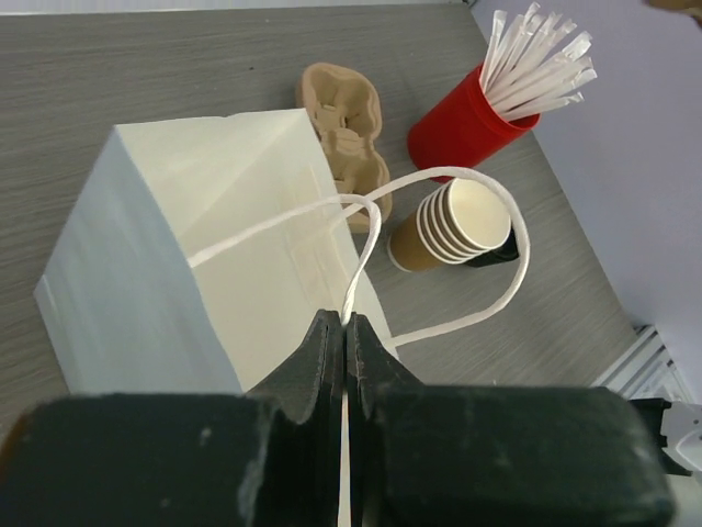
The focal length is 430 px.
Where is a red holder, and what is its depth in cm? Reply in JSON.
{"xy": [462, 132], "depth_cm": 55.8}
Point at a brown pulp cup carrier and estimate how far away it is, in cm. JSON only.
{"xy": [340, 99], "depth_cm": 56.1}
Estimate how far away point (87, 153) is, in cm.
43.8
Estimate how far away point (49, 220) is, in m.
0.406
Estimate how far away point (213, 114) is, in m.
0.514
